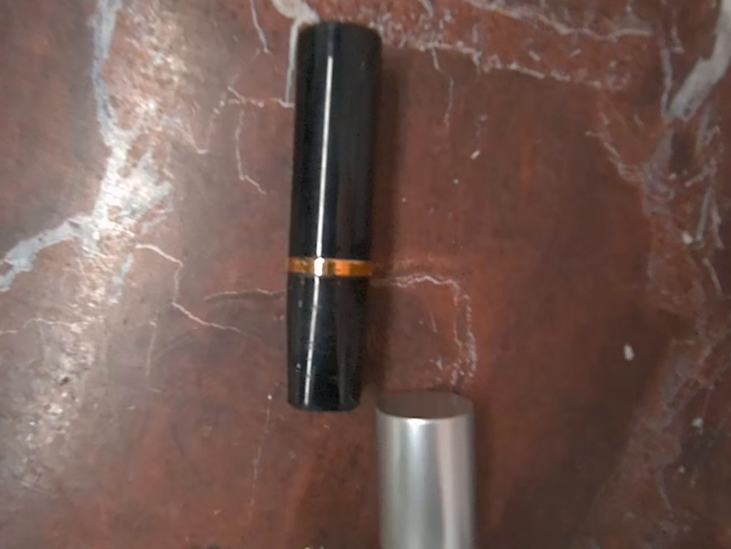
Estimate the width of the black lipstick at pixel (331,213): is it above 4 centimeters?
Answer:
no
Judging by the image, which way, down or up, should the silver lipstick at pixel (427,536) go to reach the black lipstick at pixel (331,213)?
Answer:
up
